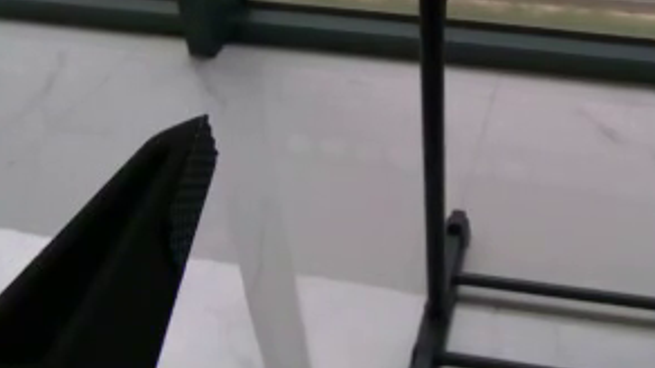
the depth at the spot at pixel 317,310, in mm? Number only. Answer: 990
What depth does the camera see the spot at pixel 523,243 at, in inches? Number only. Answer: 41.6
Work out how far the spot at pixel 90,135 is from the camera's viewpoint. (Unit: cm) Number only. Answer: 133.2
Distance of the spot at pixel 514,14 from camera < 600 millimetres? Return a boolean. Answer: False
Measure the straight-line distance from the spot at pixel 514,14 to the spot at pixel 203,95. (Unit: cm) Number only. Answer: 63.6
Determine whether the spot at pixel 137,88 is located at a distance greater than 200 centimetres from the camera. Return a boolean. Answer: False
